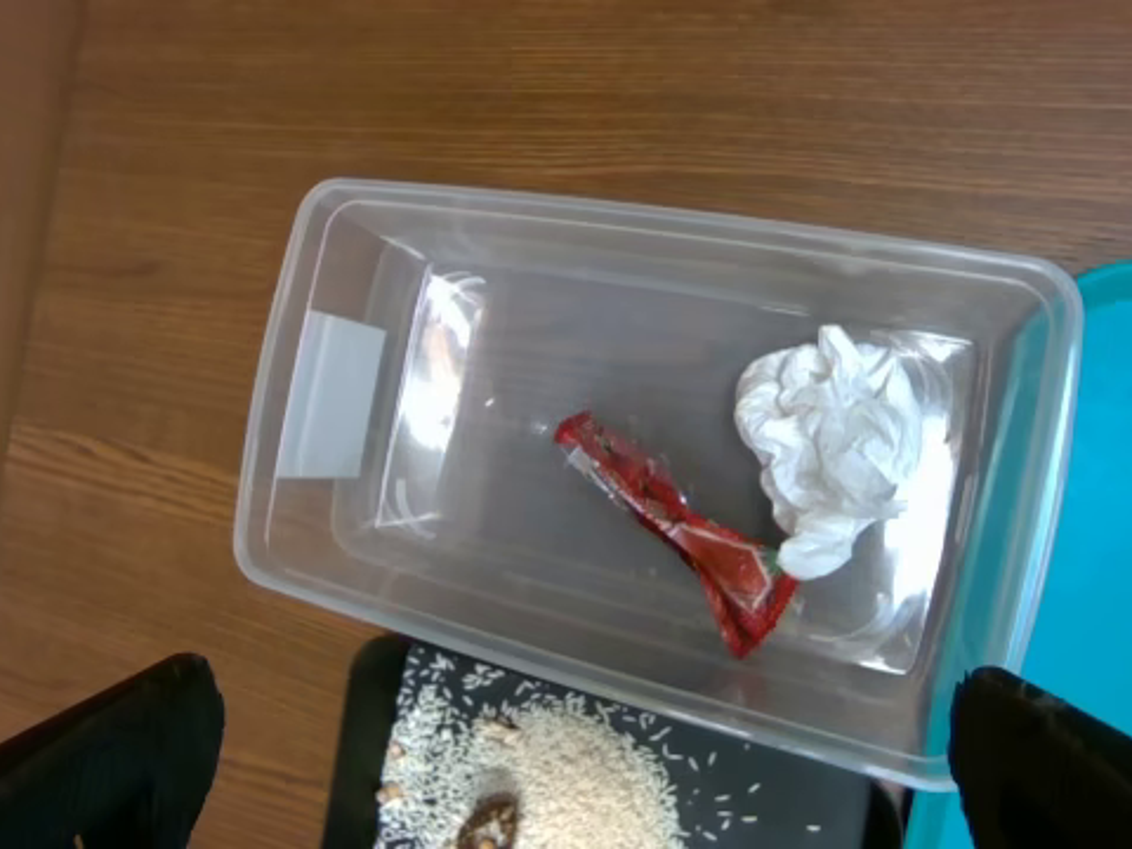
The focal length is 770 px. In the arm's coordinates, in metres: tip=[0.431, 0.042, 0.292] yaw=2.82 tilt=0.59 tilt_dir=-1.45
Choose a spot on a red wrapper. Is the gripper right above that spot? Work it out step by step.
Red wrapper: at (746, 588)
Spot straight below the gripper: (746, 541)
Error right in the image ≈ 0.000 m
Error up in the image ≈ -0.021 m
Image right, in the arm's axes = (cos(yaw), sin(yaw)) = (cos(2.82), sin(2.82)) = (-0.949, 0.316)
Image up, in the arm's axes = (-sin(yaw), cos(yaw)) = (-0.316, -0.949)
Move = error right × image right + error up × image up = 0.000 × (-0.949, 0.316) + (-0.021) × (-0.316, -0.949) = (0.007, 0.020) m
Target = tip + move = (0.431, 0.042) + (0.007, 0.020) = (0.438, 0.062) m
Distance to move = √(0.007² + 0.020²) = 0.021 m
Lined up (within 0.02 m)? 0.021 ≥ 0.02, so no
